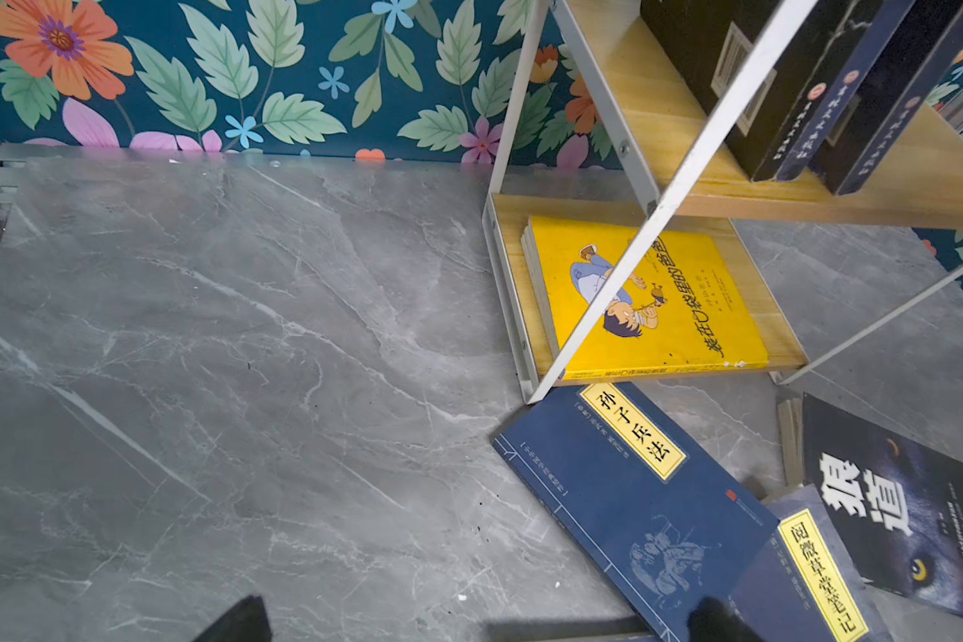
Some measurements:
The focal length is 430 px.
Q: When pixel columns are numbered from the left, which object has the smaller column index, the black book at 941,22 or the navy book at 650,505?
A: the navy book
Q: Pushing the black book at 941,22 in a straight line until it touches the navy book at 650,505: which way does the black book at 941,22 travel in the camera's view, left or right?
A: left
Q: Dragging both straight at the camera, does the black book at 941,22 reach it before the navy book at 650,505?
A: yes
